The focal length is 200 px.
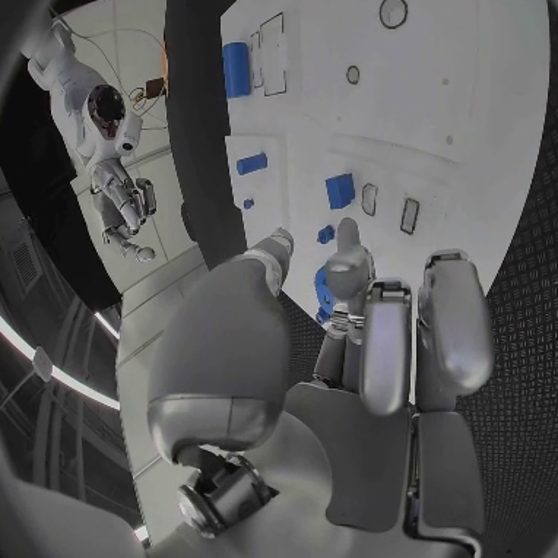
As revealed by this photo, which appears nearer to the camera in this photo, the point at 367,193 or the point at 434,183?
the point at 434,183

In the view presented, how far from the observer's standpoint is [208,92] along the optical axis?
33.0 cm

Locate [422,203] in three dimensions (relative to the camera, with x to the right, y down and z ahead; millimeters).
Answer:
(99, -43, 109)

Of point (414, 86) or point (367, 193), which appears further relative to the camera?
point (367, 193)

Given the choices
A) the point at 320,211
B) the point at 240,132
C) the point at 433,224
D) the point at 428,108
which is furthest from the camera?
the point at 240,132

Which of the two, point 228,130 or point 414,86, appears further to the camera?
point 228,130

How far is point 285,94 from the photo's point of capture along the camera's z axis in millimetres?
176

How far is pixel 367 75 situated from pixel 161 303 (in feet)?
7.398

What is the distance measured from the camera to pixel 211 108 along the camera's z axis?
0.342 m

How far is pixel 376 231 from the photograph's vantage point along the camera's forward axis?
0.150 m

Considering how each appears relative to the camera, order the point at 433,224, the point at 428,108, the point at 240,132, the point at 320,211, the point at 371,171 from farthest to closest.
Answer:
the point at 240,132 → the point at 320,211 → the point at 371,171 → the point at 433,224 → the point at 428,108

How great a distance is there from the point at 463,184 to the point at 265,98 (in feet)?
0.727

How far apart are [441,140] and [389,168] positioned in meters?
0.043

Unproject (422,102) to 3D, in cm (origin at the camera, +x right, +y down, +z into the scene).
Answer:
(8.6, -8.9, 8.2)

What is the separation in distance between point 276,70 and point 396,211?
0.157m

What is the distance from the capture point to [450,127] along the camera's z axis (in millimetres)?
74

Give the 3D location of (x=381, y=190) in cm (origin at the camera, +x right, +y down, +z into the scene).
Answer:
(7.8, -5.5, 13.2)

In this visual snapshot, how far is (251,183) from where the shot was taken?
27.2cm

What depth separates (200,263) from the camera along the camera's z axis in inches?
82.61

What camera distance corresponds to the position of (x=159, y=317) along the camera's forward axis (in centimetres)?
177.2

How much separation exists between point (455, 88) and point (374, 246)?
116mm

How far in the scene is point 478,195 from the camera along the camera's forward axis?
0.254ft
